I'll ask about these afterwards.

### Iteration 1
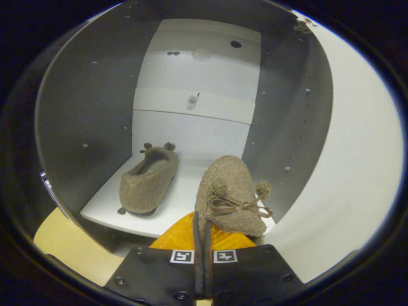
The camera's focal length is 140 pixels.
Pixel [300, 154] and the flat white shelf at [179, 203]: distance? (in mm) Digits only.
226
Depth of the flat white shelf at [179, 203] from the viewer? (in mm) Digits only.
230
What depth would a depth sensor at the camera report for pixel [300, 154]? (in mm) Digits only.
176

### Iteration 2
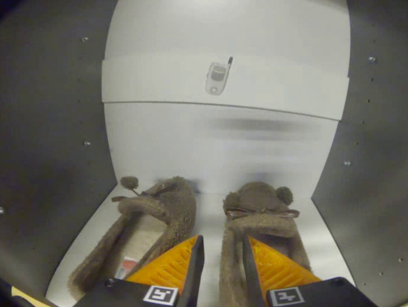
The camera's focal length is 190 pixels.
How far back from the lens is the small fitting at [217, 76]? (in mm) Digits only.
223
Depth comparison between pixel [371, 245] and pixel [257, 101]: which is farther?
pixel [257, 101]
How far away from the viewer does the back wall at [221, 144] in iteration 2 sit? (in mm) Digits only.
261

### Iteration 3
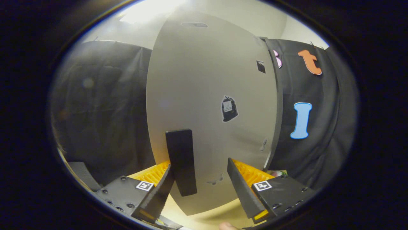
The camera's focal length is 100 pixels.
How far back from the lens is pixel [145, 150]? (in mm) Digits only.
837
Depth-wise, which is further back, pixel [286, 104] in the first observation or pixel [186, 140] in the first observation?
pixel [186, 140] in the first observation
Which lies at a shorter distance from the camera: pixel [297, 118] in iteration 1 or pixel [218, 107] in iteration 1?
pixel [297, 118] in iteration 1

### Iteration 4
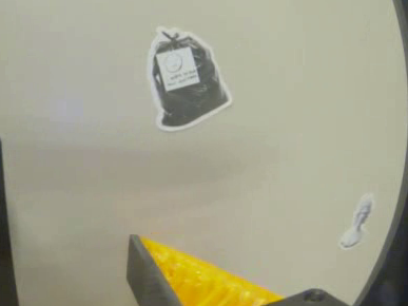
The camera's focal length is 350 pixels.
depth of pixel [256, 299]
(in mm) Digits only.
104
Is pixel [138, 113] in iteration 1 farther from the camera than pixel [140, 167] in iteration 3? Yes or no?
no
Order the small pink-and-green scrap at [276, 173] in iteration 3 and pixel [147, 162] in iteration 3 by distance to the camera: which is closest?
small pink-and-green scrap at [276, 173] in iteration 3
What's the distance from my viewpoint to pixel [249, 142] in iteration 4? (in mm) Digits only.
168
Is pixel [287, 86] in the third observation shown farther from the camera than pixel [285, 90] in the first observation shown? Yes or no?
yes
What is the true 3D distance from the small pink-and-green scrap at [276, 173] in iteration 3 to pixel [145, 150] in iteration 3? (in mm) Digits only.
1122
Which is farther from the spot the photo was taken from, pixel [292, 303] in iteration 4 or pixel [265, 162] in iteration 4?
pixel [265, 162] in iteration 4
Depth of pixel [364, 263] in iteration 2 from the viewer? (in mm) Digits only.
117
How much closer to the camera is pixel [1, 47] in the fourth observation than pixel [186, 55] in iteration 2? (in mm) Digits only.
98
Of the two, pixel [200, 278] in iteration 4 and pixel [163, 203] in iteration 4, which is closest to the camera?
pixel [200, 278] in iteration 4
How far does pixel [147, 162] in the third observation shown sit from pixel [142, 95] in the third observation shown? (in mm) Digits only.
724
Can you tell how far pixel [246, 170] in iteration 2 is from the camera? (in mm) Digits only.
275
